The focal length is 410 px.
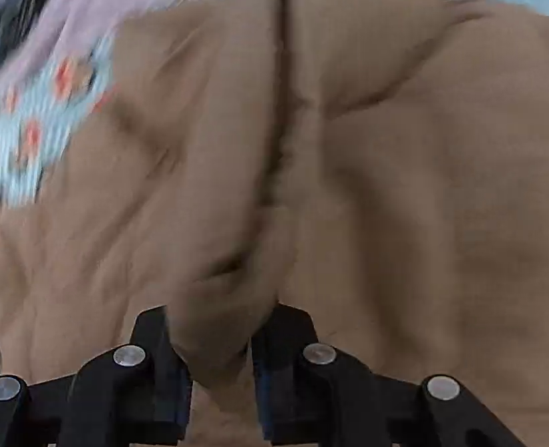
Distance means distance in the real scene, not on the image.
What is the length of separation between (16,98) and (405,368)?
53.7cm

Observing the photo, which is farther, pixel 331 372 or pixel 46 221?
pixel 46 221

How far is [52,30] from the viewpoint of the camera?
1.687 feet

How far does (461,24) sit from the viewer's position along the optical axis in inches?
7.64

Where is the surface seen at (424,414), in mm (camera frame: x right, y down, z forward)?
(30, 38, 70)

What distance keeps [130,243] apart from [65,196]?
87 millimetres

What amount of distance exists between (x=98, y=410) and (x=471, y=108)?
0.195 m

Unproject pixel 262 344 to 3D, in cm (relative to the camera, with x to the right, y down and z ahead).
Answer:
(-0.2, 2.7, 8.9)

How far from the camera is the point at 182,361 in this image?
0.083 meters

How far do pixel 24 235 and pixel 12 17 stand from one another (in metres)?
0.555

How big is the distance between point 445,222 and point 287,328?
0.350 feet

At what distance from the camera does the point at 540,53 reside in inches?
6.95

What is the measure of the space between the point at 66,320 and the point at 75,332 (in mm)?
14

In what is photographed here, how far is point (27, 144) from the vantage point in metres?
0.398

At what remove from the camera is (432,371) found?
154 mm

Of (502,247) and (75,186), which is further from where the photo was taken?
(75,186)

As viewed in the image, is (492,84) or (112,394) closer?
(112,394)

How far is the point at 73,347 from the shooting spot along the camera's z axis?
23.0cm

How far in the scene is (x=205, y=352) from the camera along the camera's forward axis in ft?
0.272

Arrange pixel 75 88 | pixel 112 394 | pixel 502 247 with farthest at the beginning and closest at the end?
pixel 75 88 > pixel 502 247 > pixel 112 394

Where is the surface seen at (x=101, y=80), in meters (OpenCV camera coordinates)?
(-0.175, -0.143, 0.372)

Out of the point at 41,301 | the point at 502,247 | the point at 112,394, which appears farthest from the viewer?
the point at 41,301

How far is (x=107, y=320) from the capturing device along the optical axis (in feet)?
0.735
